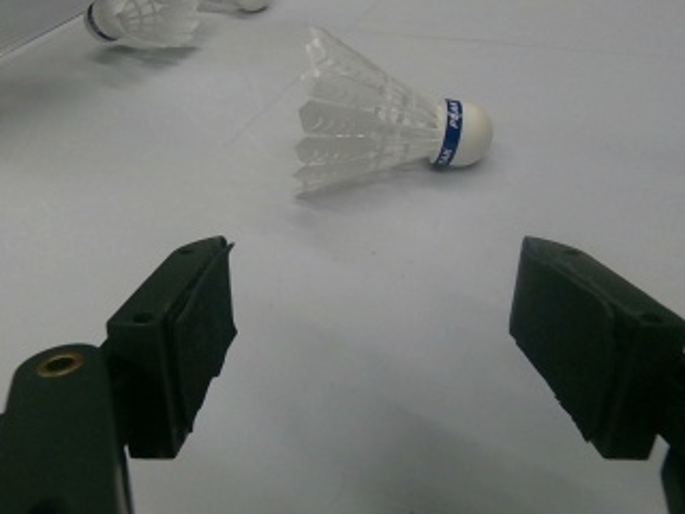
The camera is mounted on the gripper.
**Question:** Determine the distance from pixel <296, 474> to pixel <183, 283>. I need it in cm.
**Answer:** 7 cm.

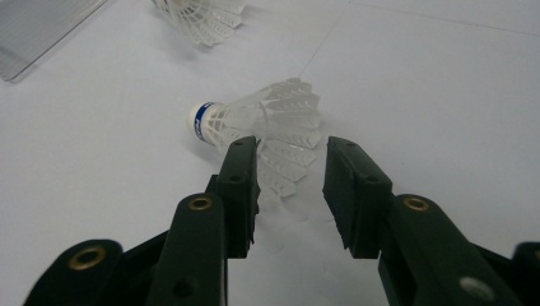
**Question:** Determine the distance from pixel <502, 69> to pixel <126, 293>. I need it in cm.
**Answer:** 23 cm.

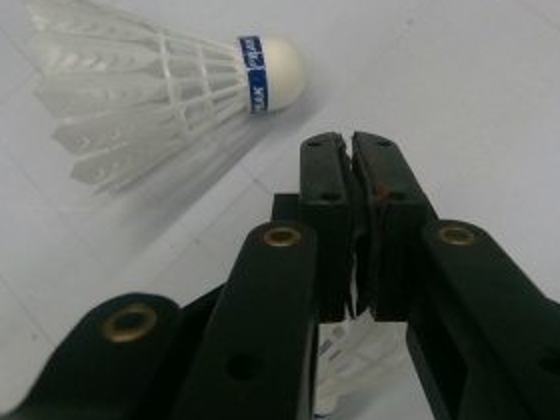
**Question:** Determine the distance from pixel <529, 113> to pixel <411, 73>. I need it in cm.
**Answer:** 5 cm.

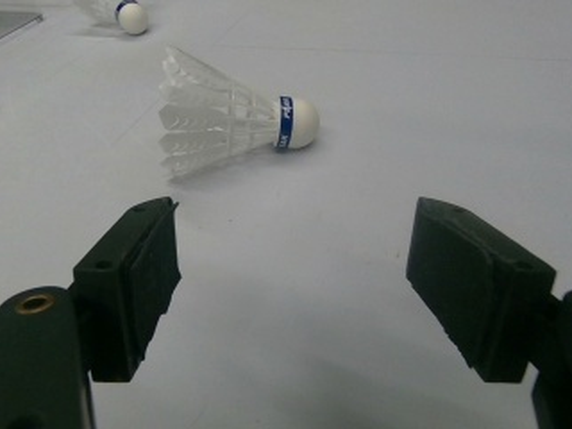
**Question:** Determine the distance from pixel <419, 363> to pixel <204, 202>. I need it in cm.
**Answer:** 12 cm.

